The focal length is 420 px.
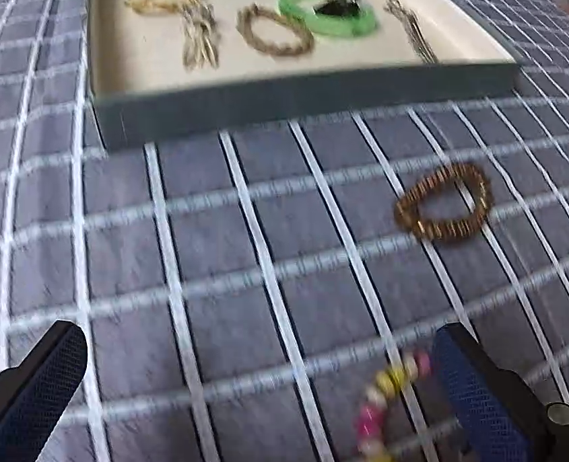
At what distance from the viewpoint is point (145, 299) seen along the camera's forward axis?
0.519ft

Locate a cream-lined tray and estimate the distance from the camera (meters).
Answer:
[309,99], 0.213 meters

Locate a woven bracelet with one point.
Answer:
[273, 30]

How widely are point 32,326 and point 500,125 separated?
0.977 ft

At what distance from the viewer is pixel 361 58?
26.6 centimetres

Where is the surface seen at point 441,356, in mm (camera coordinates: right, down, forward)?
(43, 35, 105)

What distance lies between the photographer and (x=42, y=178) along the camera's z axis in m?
0.182

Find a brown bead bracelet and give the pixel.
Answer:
(444, 203)

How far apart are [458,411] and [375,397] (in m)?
0.058

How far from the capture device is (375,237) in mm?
190

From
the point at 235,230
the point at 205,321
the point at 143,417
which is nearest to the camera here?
the point at 143,417

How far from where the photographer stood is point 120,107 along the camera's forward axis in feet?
0.568

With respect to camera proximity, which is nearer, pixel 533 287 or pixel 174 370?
pixel 174 370

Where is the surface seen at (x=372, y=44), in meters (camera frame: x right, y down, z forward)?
(0.066, -0.136, 0.280)

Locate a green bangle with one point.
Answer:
[353,26]

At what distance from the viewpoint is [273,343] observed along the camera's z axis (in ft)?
0.514

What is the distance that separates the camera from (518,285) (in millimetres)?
186

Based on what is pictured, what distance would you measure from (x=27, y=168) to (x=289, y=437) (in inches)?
7.00

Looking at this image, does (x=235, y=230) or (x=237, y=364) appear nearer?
(x=237, y=364)

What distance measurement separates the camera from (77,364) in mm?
97
